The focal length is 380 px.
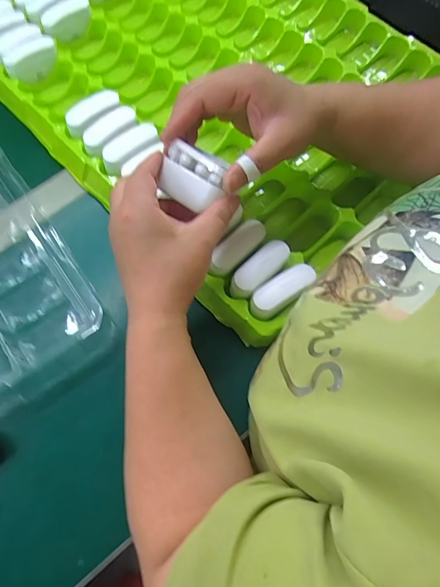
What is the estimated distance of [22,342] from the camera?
0.335m

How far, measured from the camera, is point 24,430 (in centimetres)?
31.4

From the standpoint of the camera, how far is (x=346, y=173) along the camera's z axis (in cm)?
45.6

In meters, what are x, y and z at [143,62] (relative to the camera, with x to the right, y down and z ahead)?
(-0.093, -0.267, 0.462)

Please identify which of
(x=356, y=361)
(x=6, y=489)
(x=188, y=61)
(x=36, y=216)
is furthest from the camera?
(x=188, y=61)

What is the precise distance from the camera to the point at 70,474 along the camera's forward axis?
31.8 centimetres

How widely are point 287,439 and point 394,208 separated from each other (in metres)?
0.192

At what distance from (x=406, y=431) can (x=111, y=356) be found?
0.262 metres

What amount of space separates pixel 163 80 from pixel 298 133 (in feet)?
0.723

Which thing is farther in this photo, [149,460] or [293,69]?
[293,69]

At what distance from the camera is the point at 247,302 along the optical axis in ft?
1.162

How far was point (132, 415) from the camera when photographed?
27.3 centimetres

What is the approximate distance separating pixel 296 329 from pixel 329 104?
0.202 metres

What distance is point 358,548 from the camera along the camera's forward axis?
11.3 cm

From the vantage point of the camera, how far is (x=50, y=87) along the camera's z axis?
448mm

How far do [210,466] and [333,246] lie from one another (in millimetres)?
260

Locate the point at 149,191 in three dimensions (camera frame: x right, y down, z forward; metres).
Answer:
(-0.056, -0.077, 0.299)

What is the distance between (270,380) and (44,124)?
365mm

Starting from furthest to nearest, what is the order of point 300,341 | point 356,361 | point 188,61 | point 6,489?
point 188,61, point 6,489, point 300,341, point 356,361

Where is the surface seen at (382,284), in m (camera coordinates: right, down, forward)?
(0.106, -0.004, 0.274)

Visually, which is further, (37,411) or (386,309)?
(37,411)

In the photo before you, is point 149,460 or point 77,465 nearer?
point 149,460

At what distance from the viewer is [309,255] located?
0.411m
